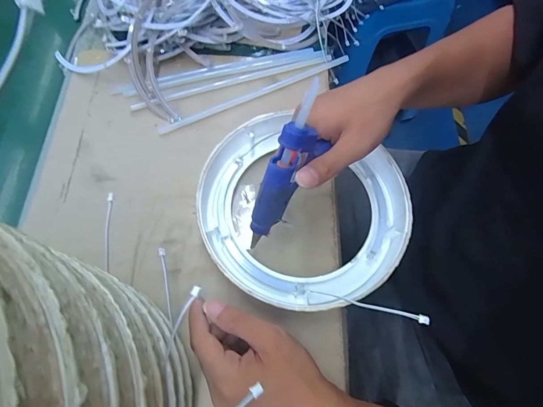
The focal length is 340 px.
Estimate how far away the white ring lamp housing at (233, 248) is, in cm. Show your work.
Opposite edges: (196, 211), (411, 211)
True size ~ 22.7 cm
Apparent size = 411 - 196 = 215 px
Depth = focal length * true size / apparent size = 340 * 22.7 / 215 = 35.9 cm
